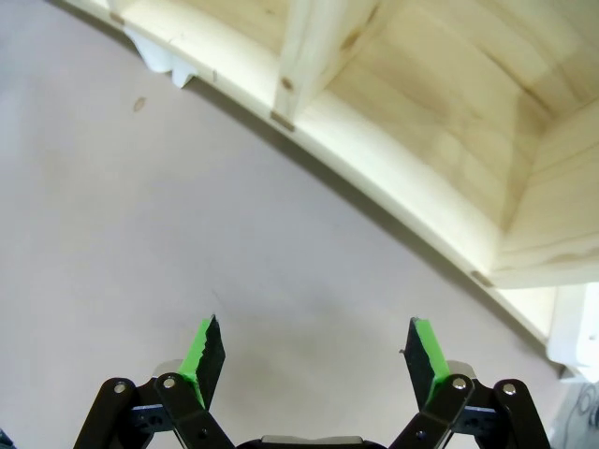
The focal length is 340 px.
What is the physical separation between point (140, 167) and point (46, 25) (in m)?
0.271

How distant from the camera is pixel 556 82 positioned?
0.726 feet

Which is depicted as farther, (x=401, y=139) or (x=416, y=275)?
(x=416, y=275)

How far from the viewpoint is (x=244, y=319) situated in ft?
0.867

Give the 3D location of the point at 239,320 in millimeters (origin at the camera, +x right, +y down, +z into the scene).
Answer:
(-49, 71, 264)

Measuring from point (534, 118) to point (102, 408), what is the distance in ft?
1.219

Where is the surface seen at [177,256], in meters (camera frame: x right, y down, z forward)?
(-0.101, 0.020, 0.265)

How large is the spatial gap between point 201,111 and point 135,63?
0.100m

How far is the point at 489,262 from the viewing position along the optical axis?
228 mm

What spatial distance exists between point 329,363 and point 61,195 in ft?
0.929

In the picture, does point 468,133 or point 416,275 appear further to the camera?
point 416,275

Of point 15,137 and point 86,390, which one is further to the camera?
point 15,137

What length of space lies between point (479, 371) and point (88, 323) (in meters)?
0.367

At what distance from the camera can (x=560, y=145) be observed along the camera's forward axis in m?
0.223

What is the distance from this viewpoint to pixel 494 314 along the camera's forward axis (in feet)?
0.971

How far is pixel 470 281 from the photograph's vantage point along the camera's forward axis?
29.7cm

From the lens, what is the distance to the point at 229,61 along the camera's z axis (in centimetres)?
22.7

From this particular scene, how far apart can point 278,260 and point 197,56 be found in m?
0.175

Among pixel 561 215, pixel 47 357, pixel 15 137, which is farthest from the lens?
pixel 15 137

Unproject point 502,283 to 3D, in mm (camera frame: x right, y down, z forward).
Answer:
(150, 39, 220)

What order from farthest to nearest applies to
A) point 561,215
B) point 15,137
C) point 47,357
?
point 15,137, point 47,357, point 561,215

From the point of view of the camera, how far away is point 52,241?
0.814ft

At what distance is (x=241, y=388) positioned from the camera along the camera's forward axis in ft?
0.833
